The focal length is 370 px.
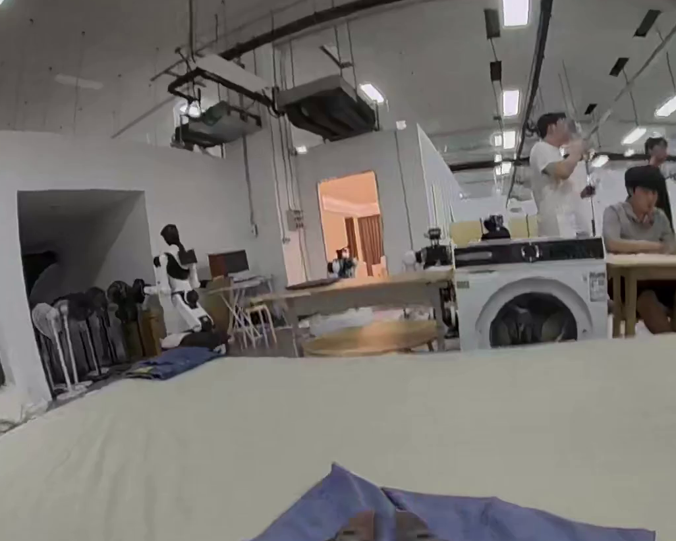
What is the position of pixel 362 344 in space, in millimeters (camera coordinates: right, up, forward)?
(112, -350, 1740)

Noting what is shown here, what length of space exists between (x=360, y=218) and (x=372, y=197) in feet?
1.55

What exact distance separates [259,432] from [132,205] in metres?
5.38

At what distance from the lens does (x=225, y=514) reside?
1.162 ft

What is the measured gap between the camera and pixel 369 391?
0.71 metres

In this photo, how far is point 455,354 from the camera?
89.2 cm

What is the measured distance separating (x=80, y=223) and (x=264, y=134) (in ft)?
11.24

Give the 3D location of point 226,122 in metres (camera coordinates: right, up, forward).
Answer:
(-1.793, 2.393, 5.655)

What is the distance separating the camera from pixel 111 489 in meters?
0.42

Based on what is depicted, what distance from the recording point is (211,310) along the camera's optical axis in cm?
492.5

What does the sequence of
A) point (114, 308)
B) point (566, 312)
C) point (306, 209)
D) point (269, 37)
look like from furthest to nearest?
point (306, 209) → point (114, 308) → point (269, 37) → point (566, 312)

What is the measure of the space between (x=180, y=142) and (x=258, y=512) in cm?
666.6

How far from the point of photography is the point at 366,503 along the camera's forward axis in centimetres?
32.3

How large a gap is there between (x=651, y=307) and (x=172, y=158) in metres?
6.03

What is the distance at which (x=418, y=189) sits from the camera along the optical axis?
20.583 ft

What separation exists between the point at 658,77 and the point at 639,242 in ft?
25.99

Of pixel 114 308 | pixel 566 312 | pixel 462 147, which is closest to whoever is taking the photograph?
pixel 566 312

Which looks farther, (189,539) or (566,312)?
(566,312)

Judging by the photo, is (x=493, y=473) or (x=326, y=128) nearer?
(x=493, y=473)

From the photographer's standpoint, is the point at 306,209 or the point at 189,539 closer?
the point at 189,539

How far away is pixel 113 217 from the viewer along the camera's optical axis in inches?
200.67

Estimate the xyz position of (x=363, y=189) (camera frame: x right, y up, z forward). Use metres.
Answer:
(0.444, 1.514, 6.913)

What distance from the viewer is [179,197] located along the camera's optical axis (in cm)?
546.2
